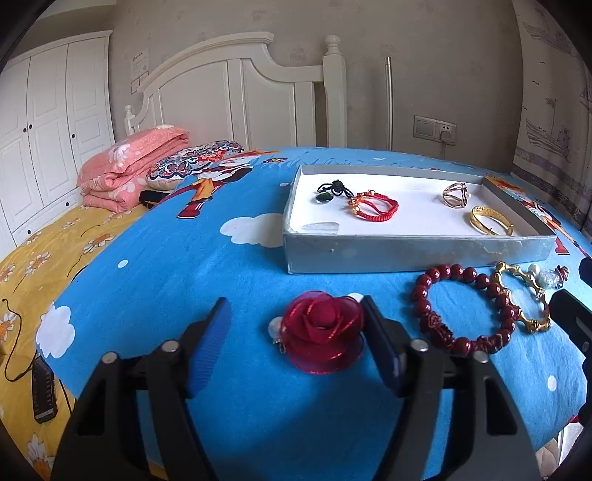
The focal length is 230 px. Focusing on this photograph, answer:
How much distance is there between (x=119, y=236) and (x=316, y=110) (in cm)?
82.0

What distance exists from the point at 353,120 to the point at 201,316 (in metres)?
0.888

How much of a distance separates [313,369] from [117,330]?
136 mm

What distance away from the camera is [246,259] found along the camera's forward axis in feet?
0.588

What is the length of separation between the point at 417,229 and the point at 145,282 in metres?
0.248

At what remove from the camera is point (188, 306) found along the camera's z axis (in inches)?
5.45

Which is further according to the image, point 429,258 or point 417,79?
point 417,79

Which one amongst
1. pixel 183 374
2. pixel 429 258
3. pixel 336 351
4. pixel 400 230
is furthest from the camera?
pixel 400 230

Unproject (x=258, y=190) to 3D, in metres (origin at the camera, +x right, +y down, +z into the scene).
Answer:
(-0.050, -0.073, 0.306)

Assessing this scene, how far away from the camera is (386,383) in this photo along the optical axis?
2.68 inches

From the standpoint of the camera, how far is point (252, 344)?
0.378ft

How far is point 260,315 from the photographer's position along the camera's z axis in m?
0.133

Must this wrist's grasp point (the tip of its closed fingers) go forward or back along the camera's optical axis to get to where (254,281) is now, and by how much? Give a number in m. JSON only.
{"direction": "forward", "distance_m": 0.028}

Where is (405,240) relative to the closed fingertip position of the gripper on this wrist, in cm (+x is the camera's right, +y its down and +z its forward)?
(7.1, -3.7, 0.5)

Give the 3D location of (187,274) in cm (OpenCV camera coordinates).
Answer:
(-8.5, 2.4, 16.7)

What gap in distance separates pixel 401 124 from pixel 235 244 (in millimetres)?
827

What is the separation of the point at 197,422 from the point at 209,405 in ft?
0.039

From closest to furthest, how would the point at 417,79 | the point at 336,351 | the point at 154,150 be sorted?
the point at 336,351 < the point at 417,79 < the point at 154,150

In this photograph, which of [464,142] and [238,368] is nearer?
[238,368]

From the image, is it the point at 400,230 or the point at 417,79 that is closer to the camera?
the point at 400,230

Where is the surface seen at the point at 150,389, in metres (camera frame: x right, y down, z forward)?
(-0.044, 0.044, 0.048)

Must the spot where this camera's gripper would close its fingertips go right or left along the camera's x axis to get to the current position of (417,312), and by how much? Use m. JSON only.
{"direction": "right", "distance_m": 0.073}

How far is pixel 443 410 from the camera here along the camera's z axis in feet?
0.228

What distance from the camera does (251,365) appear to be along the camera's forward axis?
0.343 feet

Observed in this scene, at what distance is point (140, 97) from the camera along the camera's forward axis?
110.7 centimetres

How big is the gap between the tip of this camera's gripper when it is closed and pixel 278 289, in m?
0.023

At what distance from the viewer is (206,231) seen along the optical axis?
8.74 inches
